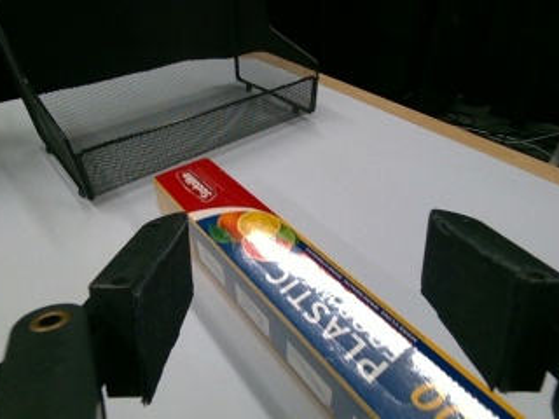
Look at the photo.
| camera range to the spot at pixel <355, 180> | 40.4 centimetres |
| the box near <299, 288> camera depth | 21.6 centimetres |
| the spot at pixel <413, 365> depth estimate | 18.0 centimetres |
